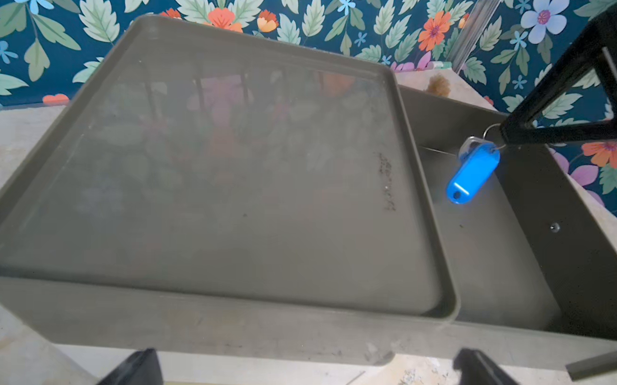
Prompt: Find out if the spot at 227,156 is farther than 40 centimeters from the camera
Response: No

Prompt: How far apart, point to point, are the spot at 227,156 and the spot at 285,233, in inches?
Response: Approx. 2.1 inches

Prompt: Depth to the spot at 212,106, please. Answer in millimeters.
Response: Approx. 195 millimeters

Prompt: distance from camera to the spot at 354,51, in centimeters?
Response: Approx. 66.8 centimeters

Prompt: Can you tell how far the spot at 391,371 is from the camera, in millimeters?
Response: Approx. 328 millimeters

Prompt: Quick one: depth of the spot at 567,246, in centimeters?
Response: Approx. 23.8 centimeters

